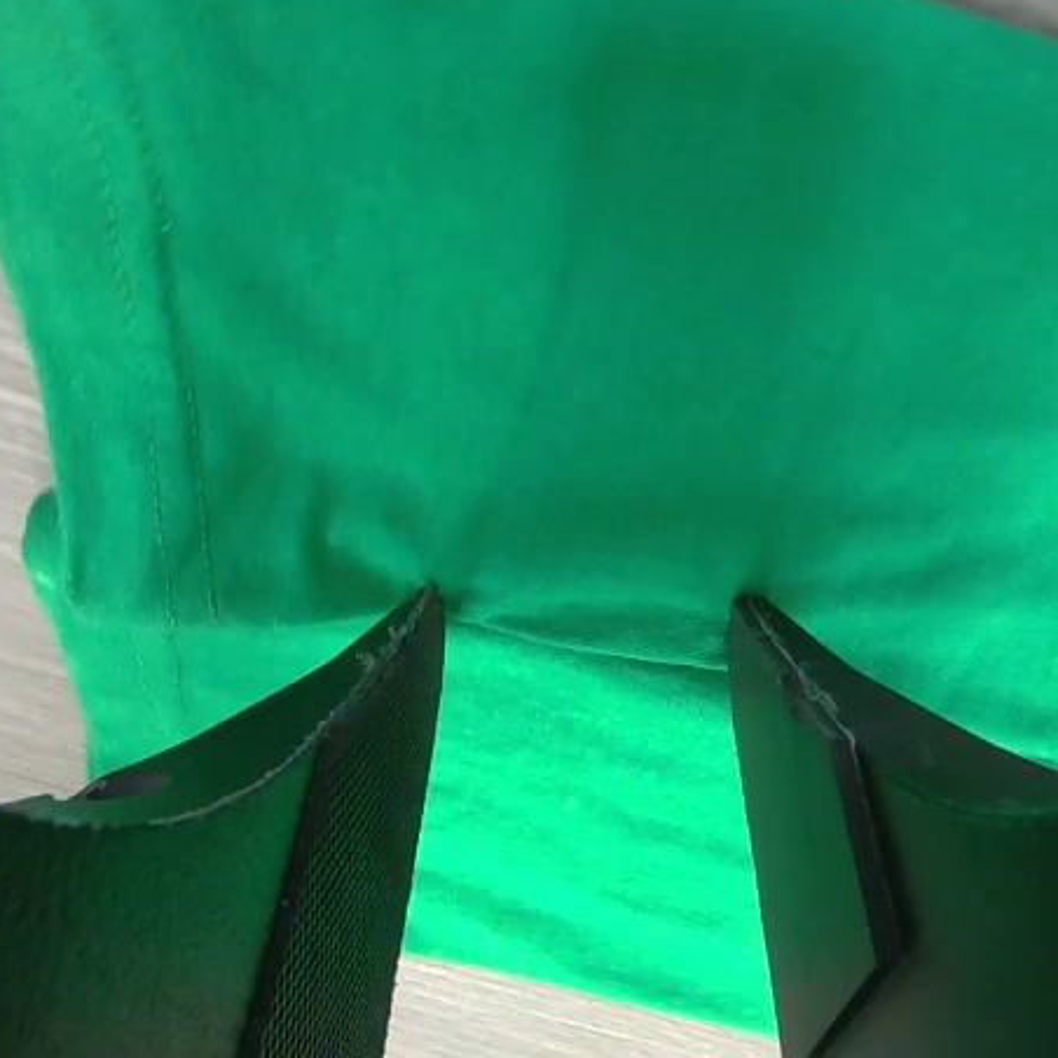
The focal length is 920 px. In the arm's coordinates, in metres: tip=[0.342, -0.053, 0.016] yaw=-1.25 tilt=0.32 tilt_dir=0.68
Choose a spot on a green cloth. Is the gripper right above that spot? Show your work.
Green cloth: pixel (602, 284)
Where the gripper would land: (593, 608)
Error right in the picture ≈ 0.001 m
Error up in the picture ≈ 0.054 m
Picture right, in the arm's axes = (cos(yaw), sin(yaw)) = (cos(-1.25), sin(-1.25)) = (0.315, -0.949)
Picture up, in the arm's axes = (-sin(yaw), cos(yaw)) = (0.949, 0.315)
Move = error right × picture right + error up × picture up = 0.001 × (0.315, -0.949) + 0.054 × (0.949, 0.315) = (0.052, 0.016) m
New position = tip + move = (0.342, -0.053) + (0.052, 0.016) = (0.394, -0.037) m
Length of the move = √(0.052² + 0.016²) = 0.054 m
Lined up (within 0.02 m)? 0.054 ≥ 0.02, so no
